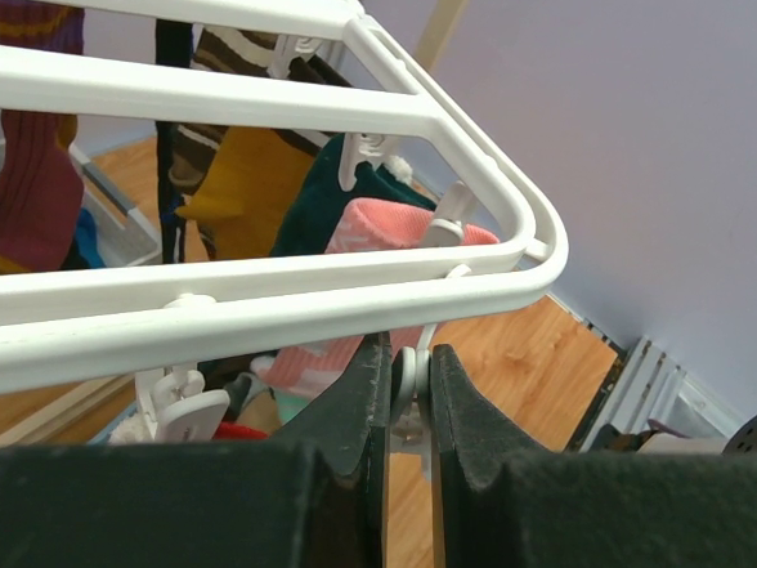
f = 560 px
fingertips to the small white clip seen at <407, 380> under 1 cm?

Nope

